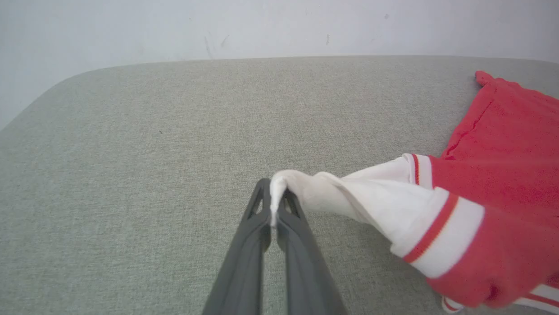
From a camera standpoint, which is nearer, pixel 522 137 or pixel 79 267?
pixel 79 267

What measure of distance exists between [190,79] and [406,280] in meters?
0.333

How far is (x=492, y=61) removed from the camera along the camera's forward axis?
0.356m

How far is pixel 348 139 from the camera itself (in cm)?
21.3

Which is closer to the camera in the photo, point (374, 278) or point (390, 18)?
point (374, 278)

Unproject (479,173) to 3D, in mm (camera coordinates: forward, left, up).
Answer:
(168, -156, -13)

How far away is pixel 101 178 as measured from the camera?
18.8 centimetres

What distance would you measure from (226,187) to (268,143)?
59 millimetres

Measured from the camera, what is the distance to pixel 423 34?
0.518m

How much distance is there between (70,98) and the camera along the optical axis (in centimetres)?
29.7

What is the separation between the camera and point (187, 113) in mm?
249

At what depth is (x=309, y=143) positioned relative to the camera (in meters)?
0.210

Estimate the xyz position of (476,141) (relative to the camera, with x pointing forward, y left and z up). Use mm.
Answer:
(196, -181, 14)

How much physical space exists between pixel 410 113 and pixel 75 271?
1.055 ft

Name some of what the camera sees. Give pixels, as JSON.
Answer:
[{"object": "white sleeve", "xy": [309, 190]}]

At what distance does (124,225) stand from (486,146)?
0.307m

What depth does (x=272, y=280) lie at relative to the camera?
13.9 cm

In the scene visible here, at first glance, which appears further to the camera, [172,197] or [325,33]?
[325,33]
